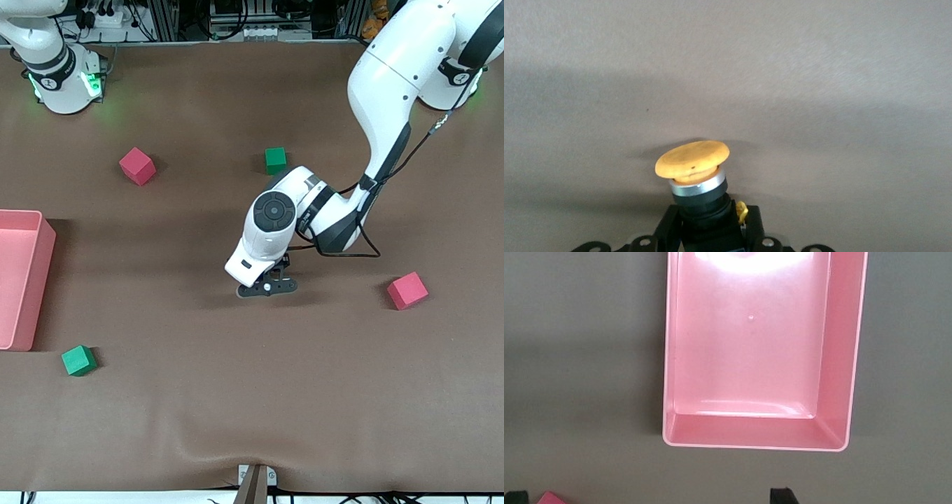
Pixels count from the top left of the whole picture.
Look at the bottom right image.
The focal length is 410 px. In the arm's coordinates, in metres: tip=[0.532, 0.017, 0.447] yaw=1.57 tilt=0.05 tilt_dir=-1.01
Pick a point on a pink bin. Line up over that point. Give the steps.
Pink bin: pixel (855, 302)
Spot straight below the gripper: (680, 343)
Gap right in the image ~ 0.221 m
Gap up in the image ~ 0.061 m
Image right, in the arm's axes = (cos(yaw), sin(yaw)) = (cos(1.57), sin(1.57)) = (0.001, 1.000)
Image up, in the arm's axes = (-sin(yaw), cos(yaw)) = (-1.000, 0.001)
Move = gap right * image right + gap up * image up = 0.221 * (0.001, 1.000) + 0.061 * (-1.000, 0.001) = (-0.061, 0.221) m
New position = tip + move = (0.532, 0.017) + (-0.061, 0.221) = (0.471, 0.238) m
Length of the move = sqrt((-0.061)**2 + 0.221**2) = 0.229 m
Lined up before the move (within 0.02 m)? 0.229 >= 0.02, so no
